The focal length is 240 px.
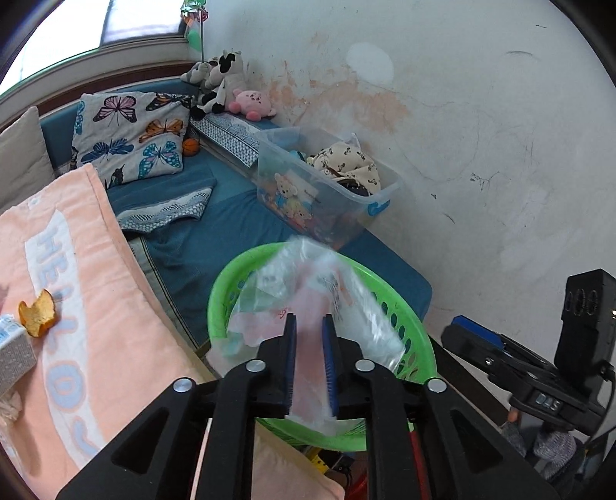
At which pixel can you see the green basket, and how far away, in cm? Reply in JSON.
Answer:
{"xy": [418, 327], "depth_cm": 29.3}

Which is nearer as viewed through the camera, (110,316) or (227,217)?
(110,316)

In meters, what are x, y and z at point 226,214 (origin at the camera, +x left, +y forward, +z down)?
(0.266, 0.741, -0.157)

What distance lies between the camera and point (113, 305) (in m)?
0.180

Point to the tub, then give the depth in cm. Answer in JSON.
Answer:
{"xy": [327, 189], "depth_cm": 60.1}

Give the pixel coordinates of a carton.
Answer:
(14, 350)

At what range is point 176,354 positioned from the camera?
0.582ft

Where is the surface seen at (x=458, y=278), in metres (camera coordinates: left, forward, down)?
(-0.553, 0.738, 0.062)

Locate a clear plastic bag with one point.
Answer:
[308,292]

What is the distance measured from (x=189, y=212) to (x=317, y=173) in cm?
40.7

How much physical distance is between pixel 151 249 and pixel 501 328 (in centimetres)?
124.2

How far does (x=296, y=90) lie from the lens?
81.5 cm

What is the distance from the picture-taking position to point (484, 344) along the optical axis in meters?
0.111

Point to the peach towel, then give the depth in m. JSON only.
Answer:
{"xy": [116, 308], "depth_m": 0.179}

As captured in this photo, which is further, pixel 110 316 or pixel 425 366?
pixel 425 366

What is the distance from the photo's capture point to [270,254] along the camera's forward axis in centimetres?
29.4

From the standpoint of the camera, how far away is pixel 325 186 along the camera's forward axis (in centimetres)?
60.5

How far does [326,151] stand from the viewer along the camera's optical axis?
68.3 cm

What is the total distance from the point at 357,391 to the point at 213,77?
1289 mm

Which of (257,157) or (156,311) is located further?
(257,157)

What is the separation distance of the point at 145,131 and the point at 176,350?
1037mm

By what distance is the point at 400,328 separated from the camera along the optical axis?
1.031 ft
